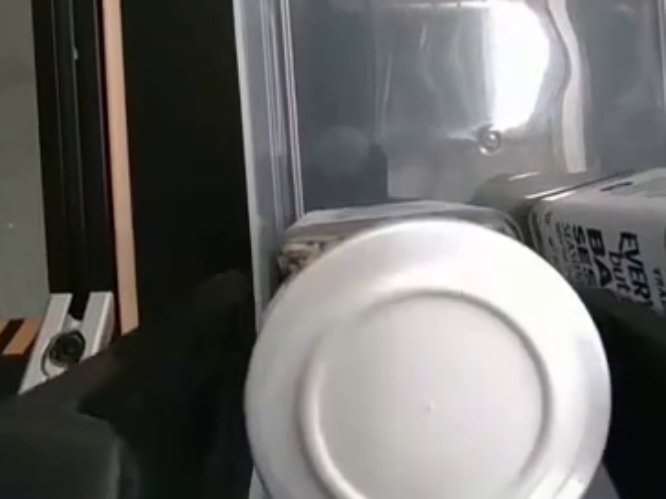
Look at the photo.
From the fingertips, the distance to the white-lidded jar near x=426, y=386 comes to 38 millimetres.
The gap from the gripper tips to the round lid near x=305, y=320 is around 39 millimetres.
